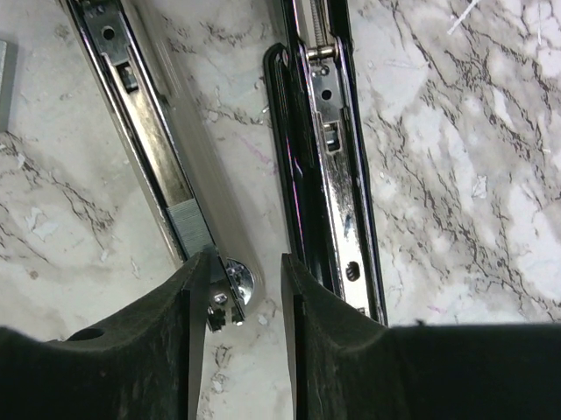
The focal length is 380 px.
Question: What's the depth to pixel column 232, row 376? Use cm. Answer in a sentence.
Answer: Pixel column 232, row 376 appears at a camera distance of 19.7 cm.

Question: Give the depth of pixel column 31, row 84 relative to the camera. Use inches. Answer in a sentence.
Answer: The z-distance from the camera to pixel column 31, row 84 is 6.0 in.

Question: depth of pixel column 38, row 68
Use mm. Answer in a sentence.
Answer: In this image, the depth of pixel column 38, row 68 is roughly 152 mm.

